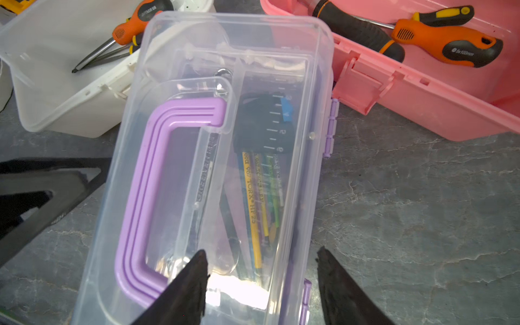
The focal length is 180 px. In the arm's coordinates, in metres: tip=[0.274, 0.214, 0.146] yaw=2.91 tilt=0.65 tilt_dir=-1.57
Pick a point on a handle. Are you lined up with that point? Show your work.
Handle: at (140, 197)
Going straight down, the gripper lands at: (279, 222)
Error right in the picture ≈ -0.082 m
Error up in the picture ≈ 0.030 m
Picture right, in the arm's axes = (cos(yaw), sin(yaw)) = (cos(2.91), sin(2.91)) = (-0.973, 0.230)
Picture up, in the arm's axes = (-sin(yaw), cos(yaw)) = (-0.230, -0.973)
Move = error right × picture right + error up × picture up = -0.082 × (-0.973, 0.230) + 0.030 × (-0.230, -0.973) = (0.073, -0.048) m
Goal = tip + move = (0.274, 0.214) + (0.073, -0.048) = (0.347, 0.166) m
Length of the move = √(0.073² + (-0.048)²) = 0.087 m
Lined up (within 0.02 m)? 0.087 ≥ 0.02, so no
